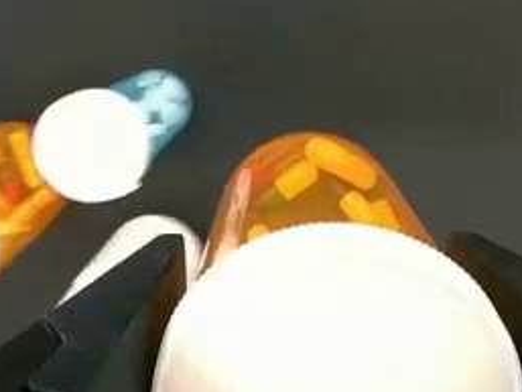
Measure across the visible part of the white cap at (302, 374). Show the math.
Actual span: about 4.2 cm
Edge pixels: (157, 374), (520, 374)
Apparent span = 520 - 157 = 363 px
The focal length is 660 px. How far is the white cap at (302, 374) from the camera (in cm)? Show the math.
Distance = focal length * actual span / apparent span = 660 * 4.2 / 363 = 7.6 cm
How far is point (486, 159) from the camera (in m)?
0.214
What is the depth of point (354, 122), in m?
0.216
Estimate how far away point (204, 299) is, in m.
0.075
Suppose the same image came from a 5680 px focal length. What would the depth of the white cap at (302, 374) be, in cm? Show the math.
Distance = focal length * actual span / apparent span = 5680 * 4.2 / 363 = 65.7 cm
